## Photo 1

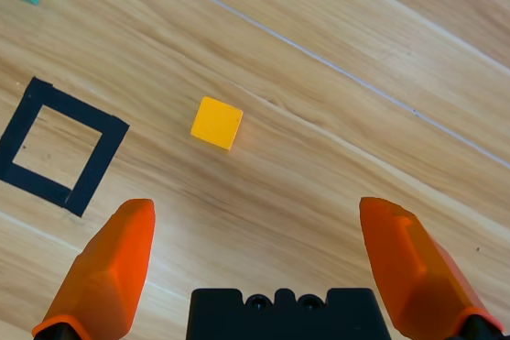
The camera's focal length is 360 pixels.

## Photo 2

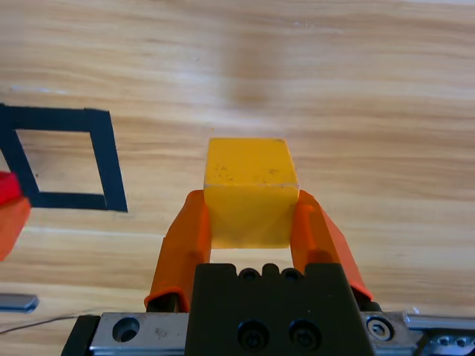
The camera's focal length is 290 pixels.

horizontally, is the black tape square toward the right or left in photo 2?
left

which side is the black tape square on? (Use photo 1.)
left

